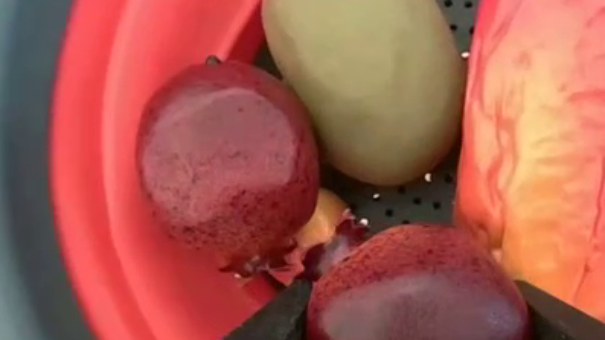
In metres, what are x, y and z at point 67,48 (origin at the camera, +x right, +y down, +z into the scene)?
(-0.053, -0.028, 0.124)

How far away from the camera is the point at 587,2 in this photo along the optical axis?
0.10m

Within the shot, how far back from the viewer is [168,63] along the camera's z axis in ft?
0.46

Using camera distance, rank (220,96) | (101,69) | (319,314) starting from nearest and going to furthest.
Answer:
(319,314) → (220,96) → (101,69)

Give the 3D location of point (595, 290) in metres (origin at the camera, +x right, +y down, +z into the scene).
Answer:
(0.062, 0.025, 0.096)

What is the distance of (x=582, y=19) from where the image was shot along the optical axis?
96 mm

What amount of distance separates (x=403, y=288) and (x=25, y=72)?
0.311 ft

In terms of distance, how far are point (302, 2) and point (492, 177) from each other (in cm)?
6.4

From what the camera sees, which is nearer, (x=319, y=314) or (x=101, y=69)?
(x=319, y=314)

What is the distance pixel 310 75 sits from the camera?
0.13 metres

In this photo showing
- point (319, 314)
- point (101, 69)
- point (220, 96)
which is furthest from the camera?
point (101, 69)

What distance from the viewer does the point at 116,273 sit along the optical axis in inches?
4.67

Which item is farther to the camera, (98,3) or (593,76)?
(98,3)

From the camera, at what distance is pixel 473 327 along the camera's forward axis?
0.08 metres

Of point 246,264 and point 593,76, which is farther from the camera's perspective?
point 246,264

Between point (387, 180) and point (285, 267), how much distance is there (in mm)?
37

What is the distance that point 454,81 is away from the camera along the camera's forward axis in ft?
0.40

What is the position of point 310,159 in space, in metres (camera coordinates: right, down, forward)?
(0.002, -0.002, 0.116)

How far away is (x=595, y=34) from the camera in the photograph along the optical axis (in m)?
0.10

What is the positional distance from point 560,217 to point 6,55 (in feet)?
0.40

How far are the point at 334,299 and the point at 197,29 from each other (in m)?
0.09

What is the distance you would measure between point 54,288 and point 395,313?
7.5 cm

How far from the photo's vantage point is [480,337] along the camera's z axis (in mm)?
77
